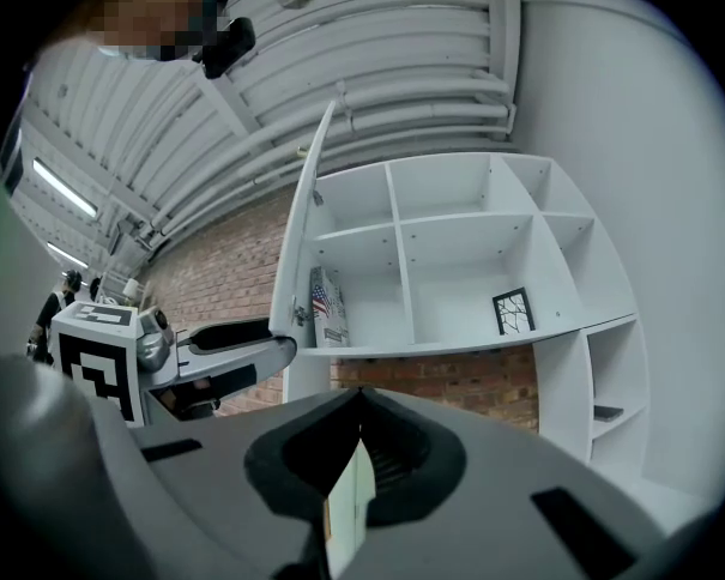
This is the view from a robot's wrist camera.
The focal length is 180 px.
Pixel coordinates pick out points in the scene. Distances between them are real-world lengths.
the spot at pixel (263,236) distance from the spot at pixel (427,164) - 101.1 centimeters.
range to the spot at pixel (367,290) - 65.1 centimeters.
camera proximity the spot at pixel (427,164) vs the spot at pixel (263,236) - The spot at pixel (427,164).
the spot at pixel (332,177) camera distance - 61.9 centimeters.
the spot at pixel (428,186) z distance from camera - 65.1 centimeters.
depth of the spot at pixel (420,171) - 59.8 centimeters.
